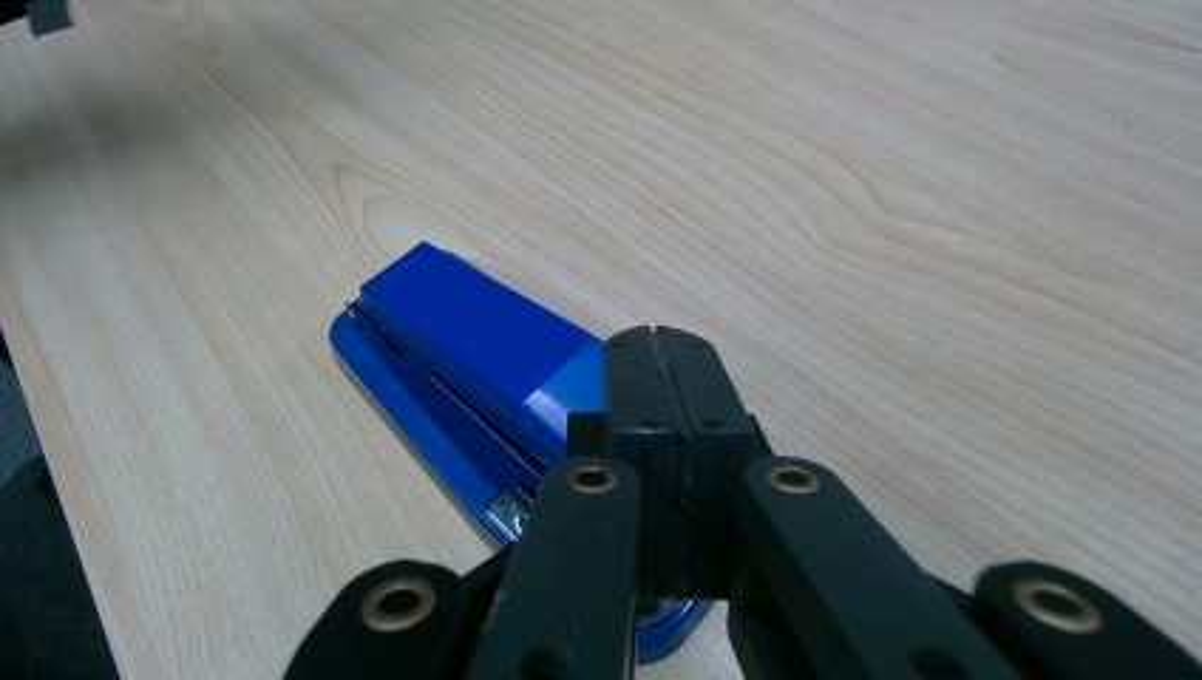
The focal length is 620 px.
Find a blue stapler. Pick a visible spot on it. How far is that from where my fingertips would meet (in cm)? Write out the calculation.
Where the fingertips would meet: at (648, 375), depth ≈ 11.2 cm
Blue stapler: at (477, 366), depth ≈ 15.2 cm
Ahead = object depth - fingertip depth = 15.2 - 11.2 = 4.0 cm
Right of the fingertips ≈ -3.9 cm
Down from the fingertips ≈ 0.0 cm
Straight-line distance = sqrt(ahead^2 + right^2 + down^2) = sqrt(4.0^2 + (-3.9)^2 + 0.0^2) = 5.6 cm
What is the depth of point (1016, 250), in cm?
19.4
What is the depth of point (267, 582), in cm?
15.4
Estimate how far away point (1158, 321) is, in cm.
17.4
